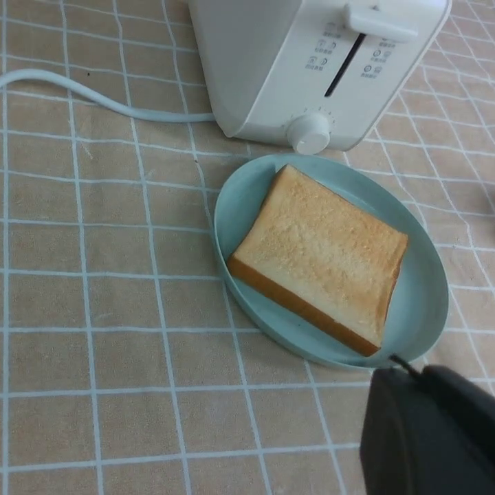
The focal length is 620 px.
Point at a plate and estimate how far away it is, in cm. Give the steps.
Location: (418, 304)
Opposite edges: (220, 191), (438, 337)
Size in pixels = sqrt((438 - 220)^2 + (337 - 191)^2) = 262 px
True size: about 17.5 cm
Distance = focal length * true size / size in pixels = 620 * 17.5 / 262 = 41.4 cm
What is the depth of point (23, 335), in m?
0.356
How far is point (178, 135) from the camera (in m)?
0.485
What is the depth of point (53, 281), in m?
0.381
